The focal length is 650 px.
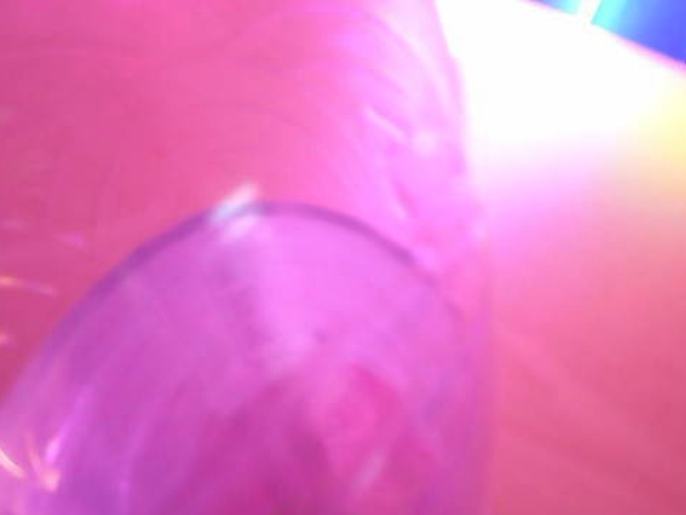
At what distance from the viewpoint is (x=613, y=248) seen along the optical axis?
38.4 centimetres

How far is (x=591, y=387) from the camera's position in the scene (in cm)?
31.1

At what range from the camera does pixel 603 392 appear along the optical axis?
1.014ft

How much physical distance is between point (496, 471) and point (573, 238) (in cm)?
16.8

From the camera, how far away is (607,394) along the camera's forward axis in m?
0.308

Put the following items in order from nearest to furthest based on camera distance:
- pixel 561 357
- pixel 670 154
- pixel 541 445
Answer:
pixel 541 445, pixel 561 357, pixel 670 154

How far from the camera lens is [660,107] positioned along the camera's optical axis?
514mm

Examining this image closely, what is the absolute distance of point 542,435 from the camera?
0.948 feet

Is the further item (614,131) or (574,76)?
(574,76)

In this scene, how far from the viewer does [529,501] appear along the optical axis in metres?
0.266

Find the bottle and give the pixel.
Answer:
(245, 381)

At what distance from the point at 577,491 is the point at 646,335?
107 mm

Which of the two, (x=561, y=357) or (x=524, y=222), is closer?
(x=561, y=357)

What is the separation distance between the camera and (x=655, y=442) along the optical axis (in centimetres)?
29.2

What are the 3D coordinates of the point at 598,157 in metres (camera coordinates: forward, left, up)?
(0.452, -0.180, 0.071)

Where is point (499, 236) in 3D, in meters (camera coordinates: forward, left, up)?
(0.380, -0.092, 0.012)

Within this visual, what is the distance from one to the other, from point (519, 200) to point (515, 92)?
5.16 inches

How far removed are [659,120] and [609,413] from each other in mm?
295
